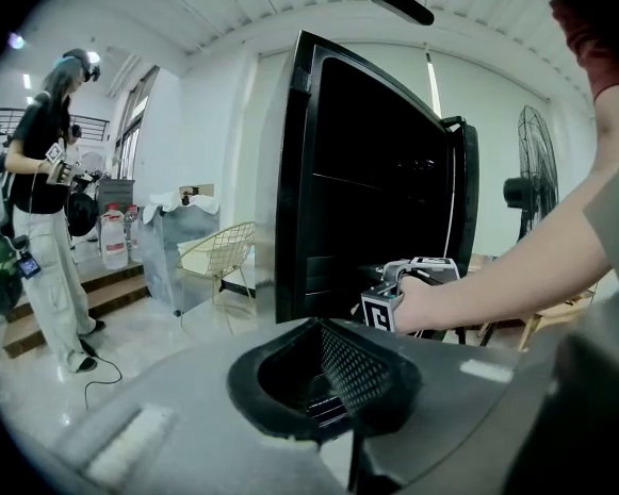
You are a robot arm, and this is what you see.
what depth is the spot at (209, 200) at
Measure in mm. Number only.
1149
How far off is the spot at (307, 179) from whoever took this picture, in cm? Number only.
14.8
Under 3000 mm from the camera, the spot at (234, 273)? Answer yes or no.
yes
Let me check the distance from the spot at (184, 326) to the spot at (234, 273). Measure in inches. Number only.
24.8
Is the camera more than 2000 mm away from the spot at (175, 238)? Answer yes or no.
no
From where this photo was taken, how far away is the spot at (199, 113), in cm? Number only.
118.7
